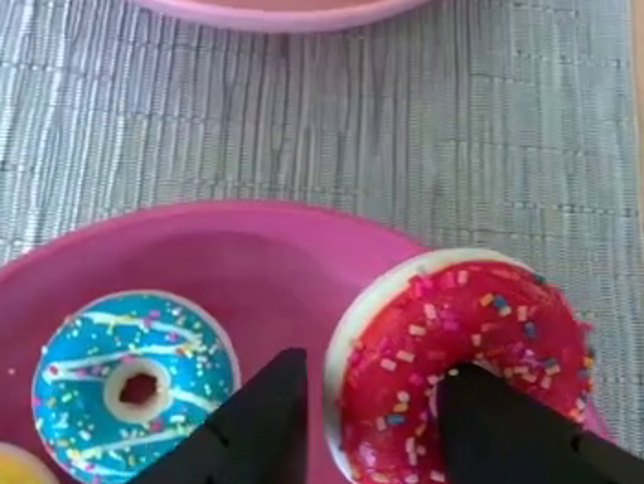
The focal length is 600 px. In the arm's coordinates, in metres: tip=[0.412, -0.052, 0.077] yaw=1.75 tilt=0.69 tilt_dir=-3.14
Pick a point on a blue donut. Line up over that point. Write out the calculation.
Blue donut: pixel (140, 335)
Going straight down, the gripper lands at: (382, 378)
Error right in the picture ~ -0.050 m
Error up in the picture ~ 0.015 m
Picture right, in the arm's axes = (cos(yaw), sin(yaw)) = (cos(1.75), sin(1.75)) = (-0.178, 0.984)
Picture up, in the arm's axes = (-sin(yaw), cos(yaw)) = (-0.984, -0.178)
Move = error right * picture right + error up * picture up = -0.050 * (-0.178, 0.984) + 0.015 * (-0.984, -0.178) = (-0.006, -0.052) m
Goal = tip + move = (0.412, -0.052) + (-0.006, -0.052) = (0.406, -0.104) m
Distance to move = sqrt((-0.006)**2 + (-0.052)**2) = 0.052 m
Already lined up (within 0.02 m)? 0.052 >= 0.02, so no
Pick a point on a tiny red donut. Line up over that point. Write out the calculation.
Tiny red donut: pixel (459, 306)
Going straight down, the gripper lands at: (382, 378)
Error right in the picture ~ 0.008 m
Error up in the picture ~ 0.009 m
Picture right, in the arm's axes = (cos(yaw), sin(yaw)) = (cos(1.75), sin(1.75)) = (-0.178, 0.984)
Picture up, in the arm's axes = (-sin(yaw), cos(yaw)) = (-0.984, -0.178)
Move = error right * picture right + error up * picture up = 0.008 * (-0.178, 0.984) + 0.009 * (-0.984, -0.178) = (-0.010, 0.006) m
Goal = tip + move = (0.412, -0.052) + (-0.010, 0.006) = (0.402, -0.046) m
Distance to move = sqrt((-0.010)**2 + 0.006**2) = 0.012 m
Already lined up (within 0.02 m)? 0.012 < 0.02, so yes
